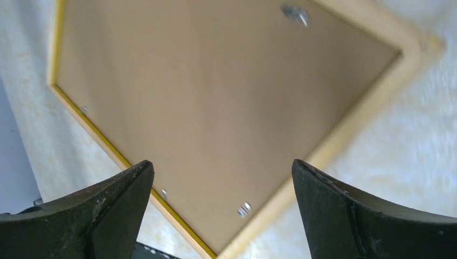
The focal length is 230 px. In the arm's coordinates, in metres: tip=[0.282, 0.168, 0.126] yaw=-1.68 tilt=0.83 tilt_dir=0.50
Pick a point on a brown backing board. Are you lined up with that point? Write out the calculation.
Brown backing board: pixel (214, 40)
Spot straight below the gripper: (278, 132)
Offset right in the image ≈ -0.074 m
Offset up in the image ≈ 0.093 m
Image right, in the arm's axes = (cos(yaw), sin(yaw)) = (cos(-1.68), sin(-1.68)) = (-0.109, -0.994)
Image up, in the arm's axes = (-sin(yaw), cos(yaw)) = (0.994, -0.109)
Move = offset right × image right + offset up × image up = -0.074 × (-0.109, -0.994) + 0.093 × (0.994, -0.109) = (0.101, 0.063) m
Target = tip + move = (0.282, 0.168) + (0.101, 0.063) = (0.383, 0.231) m
Distance to move = √(0.101² + 0.063²) = 0.119 m
Lined up (within 0.02 m)? 0.119 ≥ 0.02, so no
